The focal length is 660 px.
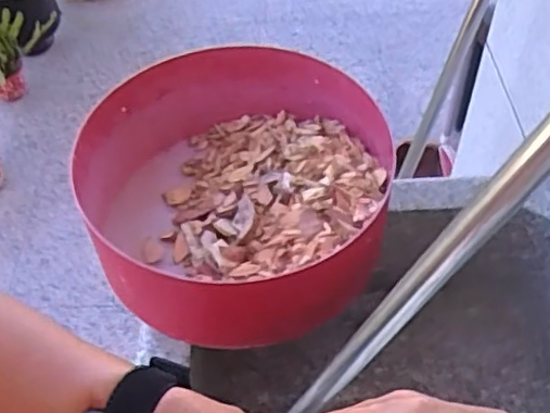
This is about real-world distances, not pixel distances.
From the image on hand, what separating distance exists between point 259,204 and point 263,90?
166 millimetres

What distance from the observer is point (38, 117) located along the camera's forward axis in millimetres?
1960

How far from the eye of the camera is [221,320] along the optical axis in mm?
651

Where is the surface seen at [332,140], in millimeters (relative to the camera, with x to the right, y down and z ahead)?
(67, -78, 782)

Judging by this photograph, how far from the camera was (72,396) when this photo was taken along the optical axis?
0.970ft

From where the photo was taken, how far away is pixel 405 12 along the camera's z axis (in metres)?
2.303

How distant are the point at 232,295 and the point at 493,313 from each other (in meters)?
0.465

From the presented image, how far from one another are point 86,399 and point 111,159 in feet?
1.725

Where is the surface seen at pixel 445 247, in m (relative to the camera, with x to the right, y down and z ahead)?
(0.101, 0.024, 0.401)

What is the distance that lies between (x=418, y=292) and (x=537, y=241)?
45.2 centimetres

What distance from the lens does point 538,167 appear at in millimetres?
346

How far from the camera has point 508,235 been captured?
84.4cm

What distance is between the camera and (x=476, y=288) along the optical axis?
36.17 inches

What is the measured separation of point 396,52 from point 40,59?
1.155m

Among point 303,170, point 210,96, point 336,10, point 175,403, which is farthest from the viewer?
point 336,10

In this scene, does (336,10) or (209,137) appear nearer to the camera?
(209,137)

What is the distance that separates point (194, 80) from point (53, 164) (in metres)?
1.163

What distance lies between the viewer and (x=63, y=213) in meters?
1.738

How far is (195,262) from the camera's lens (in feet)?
2.433

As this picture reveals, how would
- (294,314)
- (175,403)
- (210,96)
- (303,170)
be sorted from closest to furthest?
(175,403)
(294,314)
(303,170)
(210,96)

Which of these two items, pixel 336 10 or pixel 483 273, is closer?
pixel 483 273

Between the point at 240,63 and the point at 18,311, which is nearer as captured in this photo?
the point at 18,311

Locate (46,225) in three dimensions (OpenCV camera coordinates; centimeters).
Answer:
(-61.6, 5.1, 172.5)
